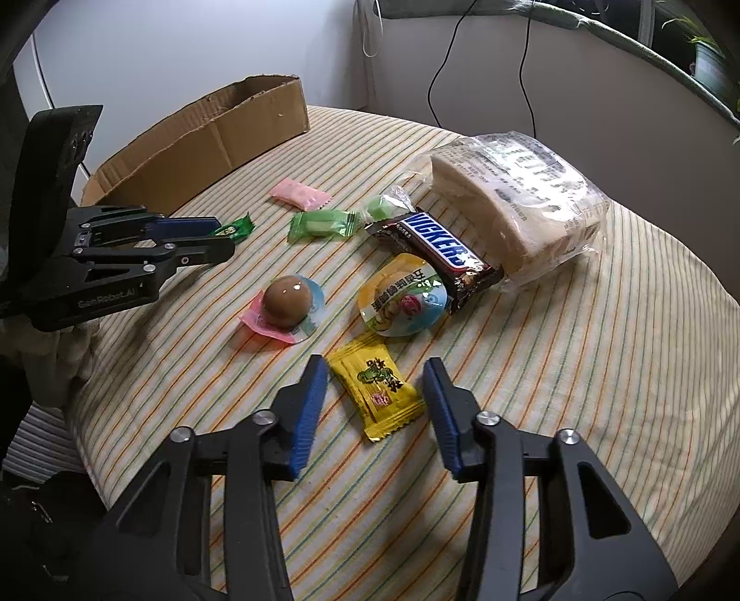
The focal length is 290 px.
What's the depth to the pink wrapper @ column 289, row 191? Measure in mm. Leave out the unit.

197

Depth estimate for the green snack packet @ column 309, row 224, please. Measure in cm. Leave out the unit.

17.4

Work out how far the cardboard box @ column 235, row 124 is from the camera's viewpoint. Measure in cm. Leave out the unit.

20.1

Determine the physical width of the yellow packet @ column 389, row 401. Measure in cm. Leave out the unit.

2.3

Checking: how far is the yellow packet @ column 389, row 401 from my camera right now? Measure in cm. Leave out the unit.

10.9

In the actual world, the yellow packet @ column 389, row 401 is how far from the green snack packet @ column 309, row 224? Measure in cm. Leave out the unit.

11.8

